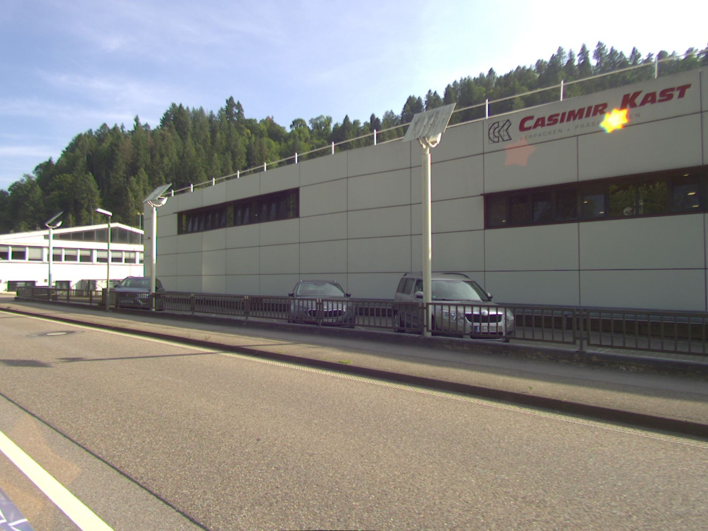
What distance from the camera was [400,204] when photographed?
18.0m

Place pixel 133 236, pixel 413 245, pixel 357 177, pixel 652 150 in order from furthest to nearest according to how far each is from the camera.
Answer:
pixel 133 236 → pixel 357 177 → pixel 413 245 → pixel 652 150

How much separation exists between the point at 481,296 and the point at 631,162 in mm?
6859

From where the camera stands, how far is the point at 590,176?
45.4 feet

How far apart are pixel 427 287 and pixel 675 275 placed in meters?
7.92

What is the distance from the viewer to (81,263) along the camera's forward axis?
1764 inches

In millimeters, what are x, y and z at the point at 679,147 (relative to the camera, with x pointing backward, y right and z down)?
(-12544, 8888, -3160)

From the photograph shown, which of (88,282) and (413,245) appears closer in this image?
(413,245)

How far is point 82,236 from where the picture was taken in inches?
1772

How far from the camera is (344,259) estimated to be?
19331 mm

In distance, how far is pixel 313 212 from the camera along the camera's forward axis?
67.6 ft

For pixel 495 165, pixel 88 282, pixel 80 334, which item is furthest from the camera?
pixel 88 282

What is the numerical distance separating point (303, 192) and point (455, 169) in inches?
302

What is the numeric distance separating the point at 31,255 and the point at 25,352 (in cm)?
3491

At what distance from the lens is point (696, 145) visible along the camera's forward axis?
12.3 m

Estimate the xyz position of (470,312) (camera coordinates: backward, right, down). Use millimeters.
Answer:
(-9079, 2350, 916)

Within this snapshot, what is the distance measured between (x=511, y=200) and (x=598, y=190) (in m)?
2.62

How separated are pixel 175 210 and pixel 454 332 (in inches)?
1019

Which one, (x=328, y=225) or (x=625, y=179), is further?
(x=328, y=225)

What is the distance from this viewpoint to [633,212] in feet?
43.7

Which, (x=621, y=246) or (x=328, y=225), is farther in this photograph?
(x=328, y=225)

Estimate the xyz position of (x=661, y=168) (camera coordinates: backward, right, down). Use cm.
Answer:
(-1278, 858, -264)

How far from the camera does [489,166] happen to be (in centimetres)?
1581
